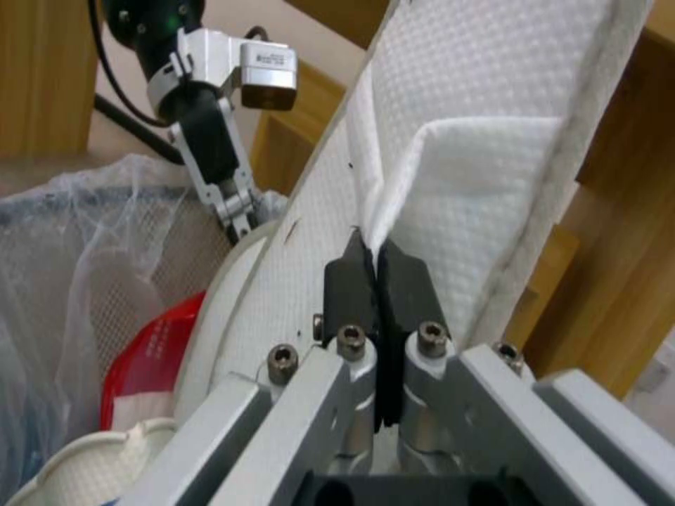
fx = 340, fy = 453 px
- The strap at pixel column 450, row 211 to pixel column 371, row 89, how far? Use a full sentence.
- The straight-line distance between the strap at pixel column 450, row 211 and pixel column 371, row 89 is 2.8 in.
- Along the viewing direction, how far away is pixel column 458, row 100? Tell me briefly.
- The camera depth at pixel column 458, row 100 is 5.6 in.
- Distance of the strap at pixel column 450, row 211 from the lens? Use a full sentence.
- The range from the camera to the strap at pixel column 450, row 211 is 5.2 in.
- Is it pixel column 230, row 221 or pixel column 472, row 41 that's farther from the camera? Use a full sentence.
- Of pixel column 230, row 221 and pixel column 472, row 41, the one farther from the camera is pixel column 230, row 221.
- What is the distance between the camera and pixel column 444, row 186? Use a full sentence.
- From the lens, pixel column 444, row 186 is about 5.3 in away.
